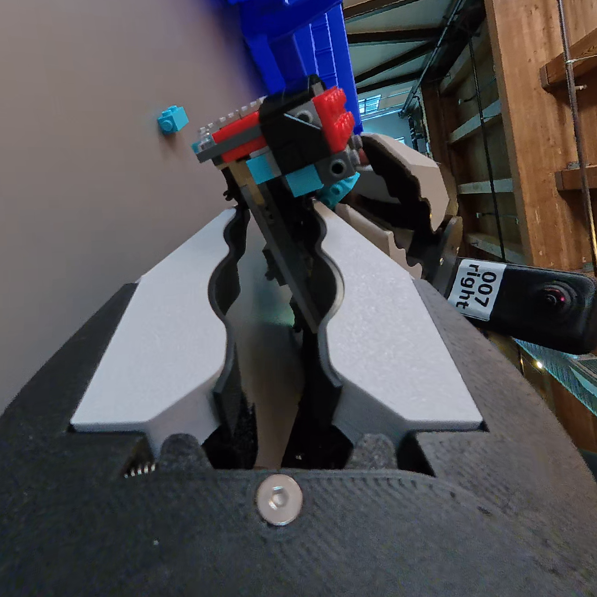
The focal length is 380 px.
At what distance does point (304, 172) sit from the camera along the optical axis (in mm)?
114

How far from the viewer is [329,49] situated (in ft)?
1.712

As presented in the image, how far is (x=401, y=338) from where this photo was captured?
0.082 metres

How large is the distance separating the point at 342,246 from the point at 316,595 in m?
0.076

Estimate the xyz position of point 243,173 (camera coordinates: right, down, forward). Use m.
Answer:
(-0.018, -0.041, 0.116)

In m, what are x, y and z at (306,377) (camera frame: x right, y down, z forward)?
(0.007, 0.072, 0.381)

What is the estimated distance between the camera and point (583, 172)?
350.6 cm

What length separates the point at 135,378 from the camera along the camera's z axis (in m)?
0.072

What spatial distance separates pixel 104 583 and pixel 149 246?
0.396ft

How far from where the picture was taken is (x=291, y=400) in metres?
0.325

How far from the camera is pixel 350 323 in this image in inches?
3.33

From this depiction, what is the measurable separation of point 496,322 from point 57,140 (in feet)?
0.809

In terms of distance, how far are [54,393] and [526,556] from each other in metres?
0.074

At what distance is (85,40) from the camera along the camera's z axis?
121 millimetres

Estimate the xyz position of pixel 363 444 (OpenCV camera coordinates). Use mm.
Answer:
(10, 22, 65)

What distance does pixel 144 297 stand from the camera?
0.289 feet

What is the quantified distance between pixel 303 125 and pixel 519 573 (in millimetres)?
101
